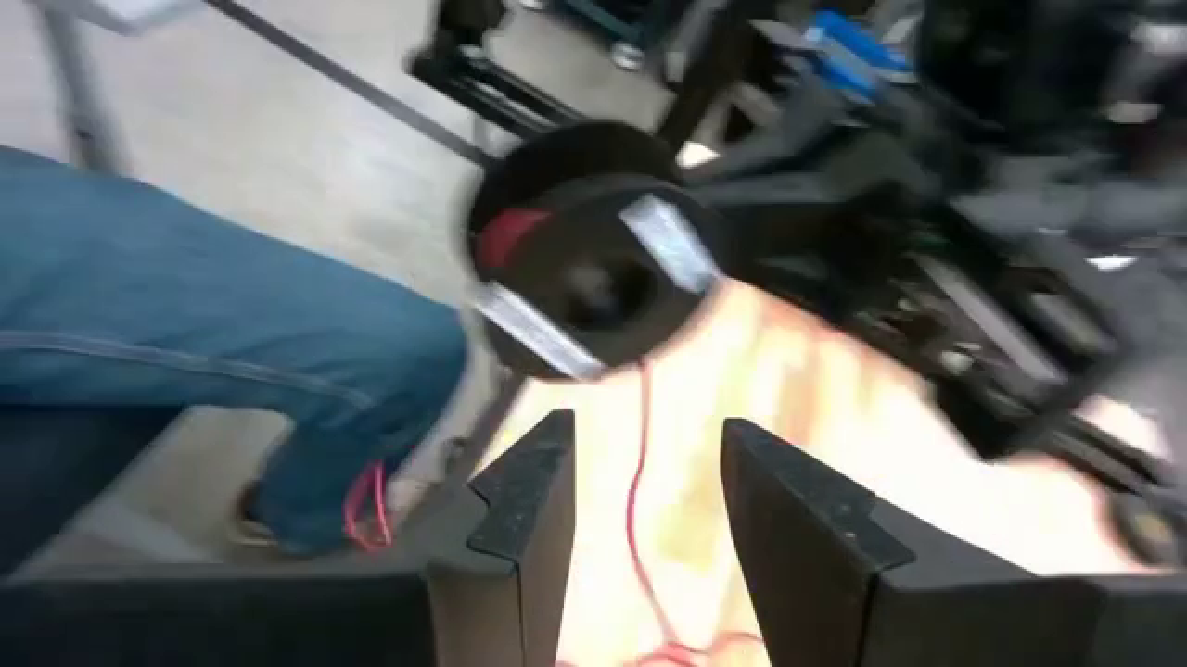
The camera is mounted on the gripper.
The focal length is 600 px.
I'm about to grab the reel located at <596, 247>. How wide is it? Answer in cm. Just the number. 6.5
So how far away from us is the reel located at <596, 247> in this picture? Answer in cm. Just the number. 14.8
